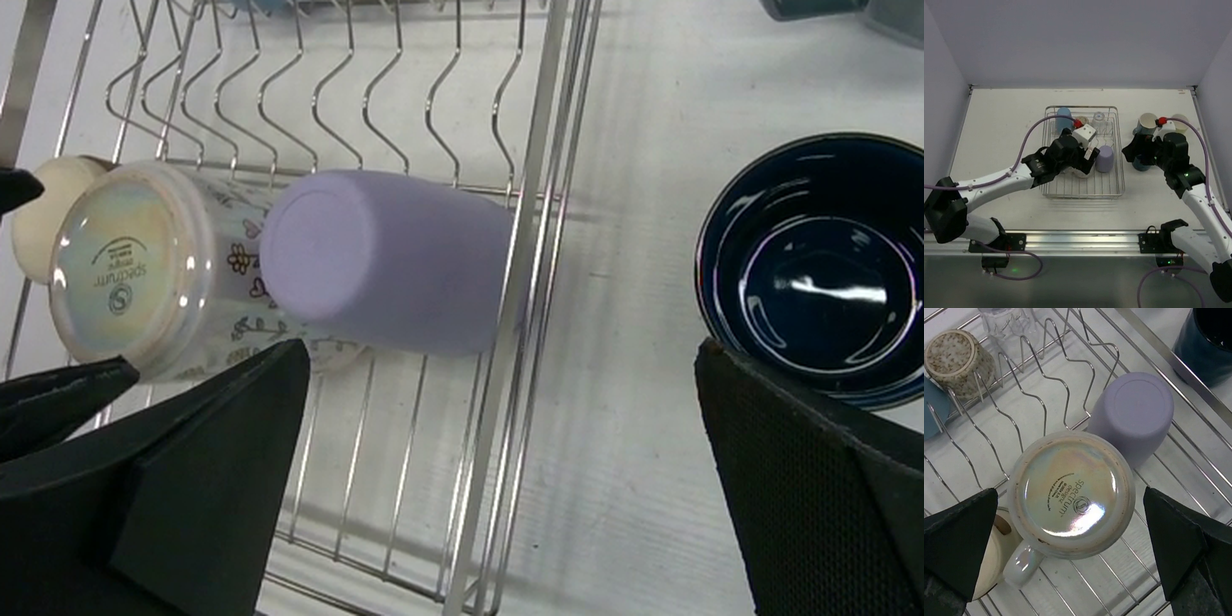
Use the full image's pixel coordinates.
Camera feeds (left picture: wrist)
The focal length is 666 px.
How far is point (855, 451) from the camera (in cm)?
8.0
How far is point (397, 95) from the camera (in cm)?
38.9
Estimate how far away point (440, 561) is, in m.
0.330
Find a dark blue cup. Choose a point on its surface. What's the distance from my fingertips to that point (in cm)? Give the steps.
Where the fingertips would meet: at (497, 335), depth ≈ 14.9 cm
Dark blue cup: at (853, 270), depth ≈ 27.5 cm
Ahead = object depth - fingertip depth = 27.5 - 14.9 = 12.6 cm
Right of the fingertips ≈ 14.7 cm
Down from the fingertips ≈ -1.1 cm
Distance = √(ahead² + right² + down²) = √(12.6² + 14.7² + (-1.1)²) = 19.4 cm
